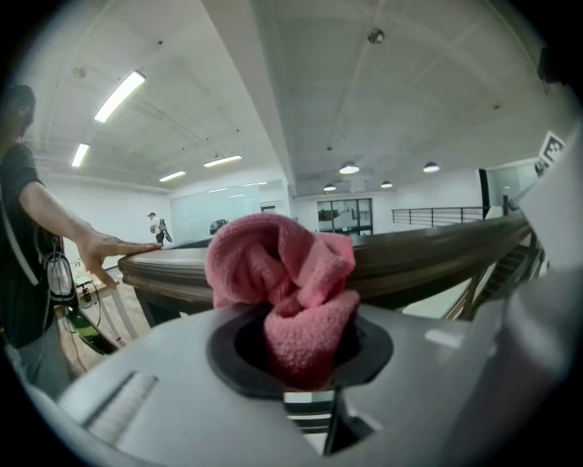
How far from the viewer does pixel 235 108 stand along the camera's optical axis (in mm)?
2419

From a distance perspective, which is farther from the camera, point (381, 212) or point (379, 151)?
point (381, 212)

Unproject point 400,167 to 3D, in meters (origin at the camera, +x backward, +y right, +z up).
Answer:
(-5.630, 5.577, 3.075)

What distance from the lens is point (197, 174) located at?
469.8 cm

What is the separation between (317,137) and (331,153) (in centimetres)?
126.3

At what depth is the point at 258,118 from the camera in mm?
2884

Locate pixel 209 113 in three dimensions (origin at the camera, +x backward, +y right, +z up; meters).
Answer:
(-2.337, -1.938, 2.648)

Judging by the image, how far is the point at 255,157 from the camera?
4658 mm

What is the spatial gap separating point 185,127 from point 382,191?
9161mm

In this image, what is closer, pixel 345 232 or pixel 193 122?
pixel 193 122

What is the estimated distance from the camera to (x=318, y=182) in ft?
23.836

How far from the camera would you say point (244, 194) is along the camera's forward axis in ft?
15.246

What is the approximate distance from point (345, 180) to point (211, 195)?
582.6cm

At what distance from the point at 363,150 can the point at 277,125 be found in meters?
4.813

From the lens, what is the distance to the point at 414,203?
5368 millimetres

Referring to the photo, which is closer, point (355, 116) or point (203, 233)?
point (355, 116)

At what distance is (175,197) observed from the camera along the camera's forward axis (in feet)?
15.666

